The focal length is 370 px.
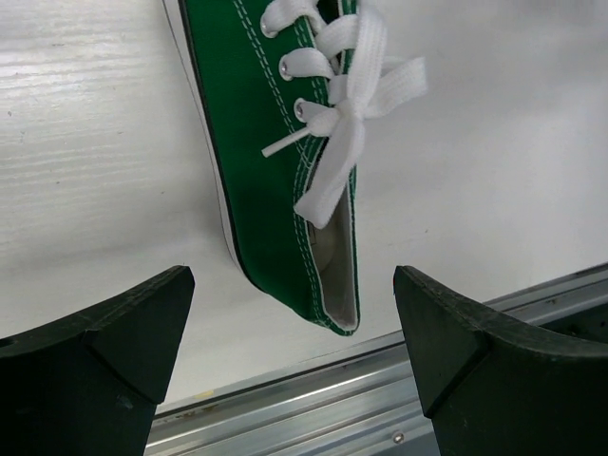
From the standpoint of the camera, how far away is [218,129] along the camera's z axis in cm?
17.6

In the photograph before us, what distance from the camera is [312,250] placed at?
18.0cm

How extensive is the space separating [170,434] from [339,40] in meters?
0.261

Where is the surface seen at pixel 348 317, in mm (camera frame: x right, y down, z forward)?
(20, 40, 175)

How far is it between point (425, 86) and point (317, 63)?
0.039 meters

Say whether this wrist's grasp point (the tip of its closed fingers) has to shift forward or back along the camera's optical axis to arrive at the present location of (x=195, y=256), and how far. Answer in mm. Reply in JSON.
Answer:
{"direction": "forward", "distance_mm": 69}

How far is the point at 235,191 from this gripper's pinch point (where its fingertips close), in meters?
0.060

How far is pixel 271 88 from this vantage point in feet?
0.519

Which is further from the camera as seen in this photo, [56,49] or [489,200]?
[489,200]

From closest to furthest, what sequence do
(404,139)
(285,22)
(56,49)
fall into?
(285,22), (56,49), (404,139)

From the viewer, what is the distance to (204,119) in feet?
0.637

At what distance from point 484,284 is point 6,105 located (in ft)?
1.093

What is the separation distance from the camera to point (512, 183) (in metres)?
0.284

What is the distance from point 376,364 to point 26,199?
25.6 cm

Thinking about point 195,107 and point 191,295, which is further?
point 195,107

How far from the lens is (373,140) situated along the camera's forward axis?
233 mm

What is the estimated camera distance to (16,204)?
0.180 m

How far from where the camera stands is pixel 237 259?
0.215 m

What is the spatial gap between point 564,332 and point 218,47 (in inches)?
15.56

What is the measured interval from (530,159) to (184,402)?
0.307m

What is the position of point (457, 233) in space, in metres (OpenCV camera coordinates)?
(0.114, 0.000, 0.281)

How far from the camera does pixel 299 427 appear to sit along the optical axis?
0.289 m

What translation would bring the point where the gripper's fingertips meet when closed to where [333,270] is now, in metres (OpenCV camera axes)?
(0.019, 0.002, 0.037)

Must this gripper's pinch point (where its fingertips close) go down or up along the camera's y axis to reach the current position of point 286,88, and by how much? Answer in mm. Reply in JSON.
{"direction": "up", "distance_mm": 76}

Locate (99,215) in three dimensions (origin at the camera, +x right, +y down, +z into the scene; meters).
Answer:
(-0.109, -0.010, 0.194)

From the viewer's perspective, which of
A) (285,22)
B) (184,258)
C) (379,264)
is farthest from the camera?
(379,264)
